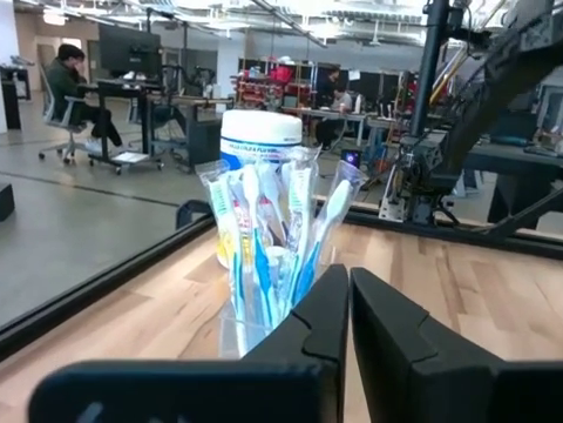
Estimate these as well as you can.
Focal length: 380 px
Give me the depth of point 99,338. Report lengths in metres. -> I'd estimate 0.377 metres.
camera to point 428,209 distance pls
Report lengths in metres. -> Somewhere near 0.736 metres.
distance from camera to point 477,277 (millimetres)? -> Estimated at 575 millimetres.
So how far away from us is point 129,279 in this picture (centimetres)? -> Maybe 48.7 centimetres.
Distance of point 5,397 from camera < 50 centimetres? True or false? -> True
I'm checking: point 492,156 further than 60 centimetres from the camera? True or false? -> True
